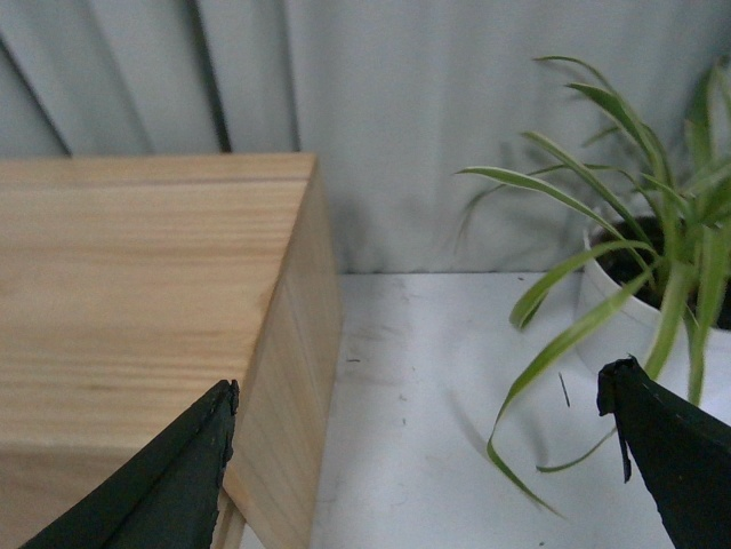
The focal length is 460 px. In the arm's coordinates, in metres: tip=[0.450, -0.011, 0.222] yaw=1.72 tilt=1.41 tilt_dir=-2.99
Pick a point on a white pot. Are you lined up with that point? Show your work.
White pot: pixel (625, 334)
Spot straight below the gripper: (392, 545)
Error right in the picture: about 0.202 m
Error up in the picture: about 0.200 m
Picture right, in the arm's axes = (cos(yaw), sin(yaw)) = (cos(1.72), sin(1.72)) = (-0.149, 0.989)
Picture up, in the arm's axes = (-sin(yaw), cos(yaw)) = (-0.989, -0.149)
Move = error right * picture right + error up * picture up = 0.202 * (-0.149, 0.989) + 0.200 * (-0.989, -0.149) = (-0.228, 0.170) m
New position = tip + move = (0.450, -0.011) + (-0.228, 0.170) = (0.222, 0.159) m
Distance to move = sqrt((-0.228)^2 + 0.170^2) = 0.284 m
Lined up (within 0.02 m)? 0.284 >= 0.02, so no
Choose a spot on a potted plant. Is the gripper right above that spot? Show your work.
Potted plant: pixel (645, 248)
Spot straight below the gripper: (392, 545)
Error right in the picture: about 0.213 m
Error up in the picture: about 0.236 m
Picture right, in the arm's axes = (cos(yaw), sin(yaw)) = (cos(1.72), sin(1.72)) = (-0.149, 0.989)
Picture up, in the arm's axes = (-sin(yaw), cos(yaw)) = (-0.989, -0.149)
Move = error right * picture right + error up * picture up = 0.213 * (-0.149, 0.989) + 0.236 * (-0.989, -0.149) = (-0.265, 0.175) m
New position = tip + move = (0.450, -0.011) + (-0.265, 0.175) = (0.185, 0.164) m
Distance to move = sqrt((-0.265)^2 + 0.175^2) = 0.318 m
Lined up (within 0.02 m)? 0.318 >= 0.02, so no
